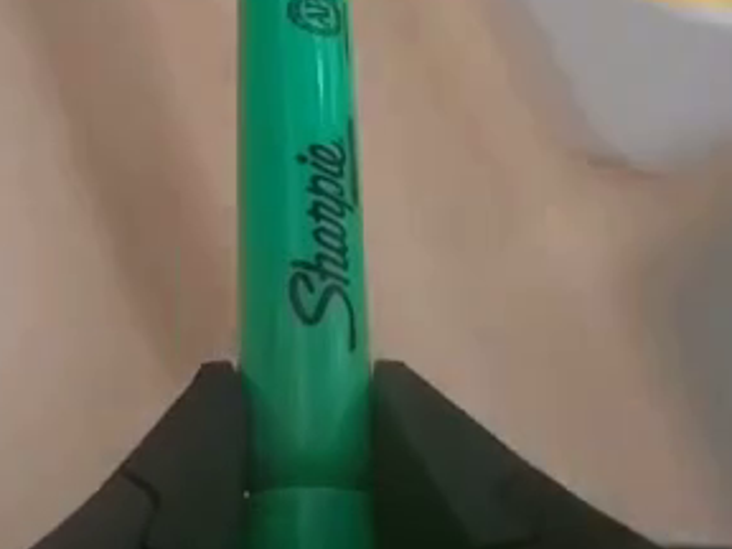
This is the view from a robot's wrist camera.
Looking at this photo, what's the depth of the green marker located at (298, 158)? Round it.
10 centimetres

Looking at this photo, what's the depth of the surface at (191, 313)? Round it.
21 centimetres

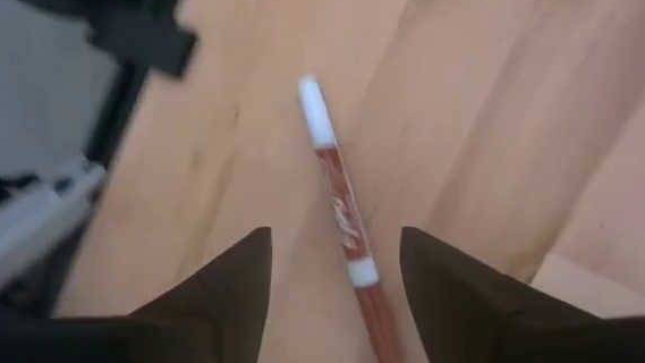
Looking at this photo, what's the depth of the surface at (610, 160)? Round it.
15 centimetres

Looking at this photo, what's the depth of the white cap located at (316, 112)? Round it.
16 centimetres

